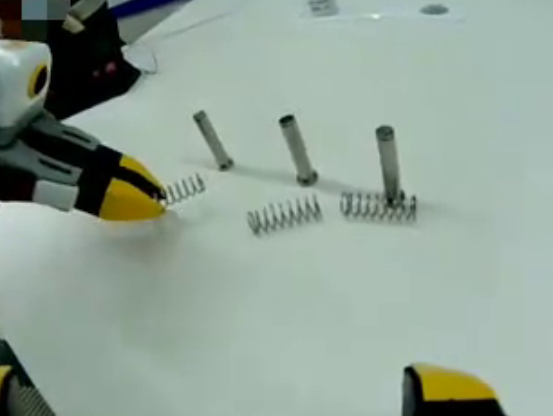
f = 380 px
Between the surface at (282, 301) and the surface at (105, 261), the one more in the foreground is the surface at (282, 301).
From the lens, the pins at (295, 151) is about 0.269m away.
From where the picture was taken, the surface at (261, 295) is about 0.233m away.
